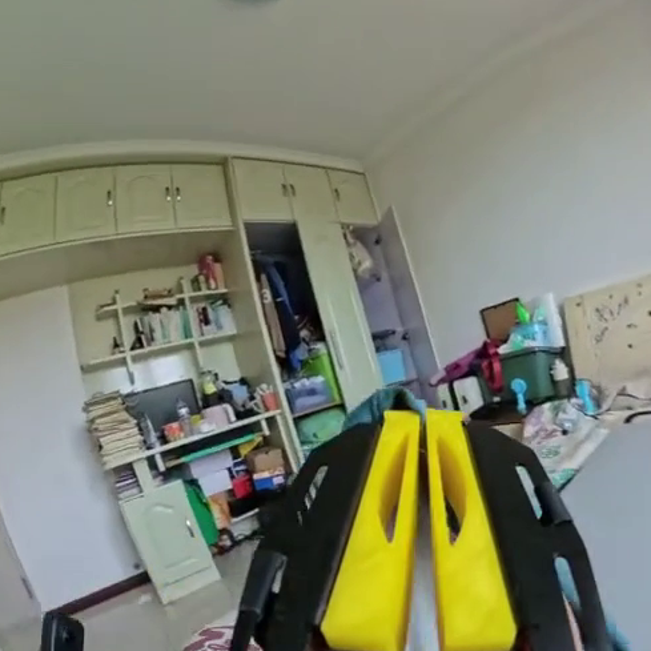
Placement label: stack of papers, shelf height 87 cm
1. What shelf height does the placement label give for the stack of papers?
The label gives a shelf height of 87 cm.
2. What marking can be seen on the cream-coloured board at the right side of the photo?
The board bears dark handwriting-like scribbles and small dark marks.
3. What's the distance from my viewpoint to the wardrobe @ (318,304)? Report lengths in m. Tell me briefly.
4.61 m or so.
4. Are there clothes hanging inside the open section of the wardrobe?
Yes, there are.
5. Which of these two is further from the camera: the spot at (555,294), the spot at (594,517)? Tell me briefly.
The spot at (555,294).
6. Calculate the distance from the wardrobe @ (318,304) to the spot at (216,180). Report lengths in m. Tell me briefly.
2.04 m or so.
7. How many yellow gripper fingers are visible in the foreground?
Two yellow fingers.
